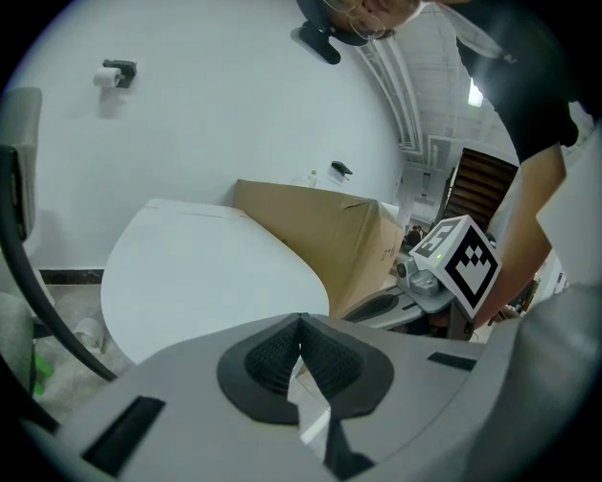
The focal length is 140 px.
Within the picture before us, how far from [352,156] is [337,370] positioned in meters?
1.850

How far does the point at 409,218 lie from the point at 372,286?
14.893ft

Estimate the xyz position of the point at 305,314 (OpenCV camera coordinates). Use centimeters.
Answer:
(0.3, 5.5, 10.1)

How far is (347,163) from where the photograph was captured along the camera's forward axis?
1.476 metres

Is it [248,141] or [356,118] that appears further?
[356,118]

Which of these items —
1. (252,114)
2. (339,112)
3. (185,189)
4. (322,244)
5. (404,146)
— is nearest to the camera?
(322,244)

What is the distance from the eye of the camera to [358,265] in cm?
32.5

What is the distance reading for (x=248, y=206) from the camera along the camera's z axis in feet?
2.129

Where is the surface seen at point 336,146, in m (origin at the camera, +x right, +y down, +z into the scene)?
(0.357, -0.935, 1.265)

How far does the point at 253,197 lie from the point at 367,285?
22.59 inches

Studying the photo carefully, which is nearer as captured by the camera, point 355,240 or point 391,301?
point 391,301

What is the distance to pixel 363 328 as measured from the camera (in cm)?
7.9

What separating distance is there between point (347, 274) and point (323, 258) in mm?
72

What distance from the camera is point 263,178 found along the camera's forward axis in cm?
91.0

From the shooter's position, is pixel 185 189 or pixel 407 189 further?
pixel 407 189

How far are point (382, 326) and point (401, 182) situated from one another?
4.422 m

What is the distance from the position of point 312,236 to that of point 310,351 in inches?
12.40

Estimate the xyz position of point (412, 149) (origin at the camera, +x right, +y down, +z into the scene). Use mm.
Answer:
(2411, -1964, 2393)

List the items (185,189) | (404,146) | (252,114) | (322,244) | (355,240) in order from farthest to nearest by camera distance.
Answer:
1. (404,146)
2. (252,114)
3. (185,189)
4. (322,244)
5. (355,240)

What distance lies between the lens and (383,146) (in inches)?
77.33

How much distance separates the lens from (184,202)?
492 mm

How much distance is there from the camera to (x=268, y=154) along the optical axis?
86.8 cm

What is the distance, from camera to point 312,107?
91.8cm
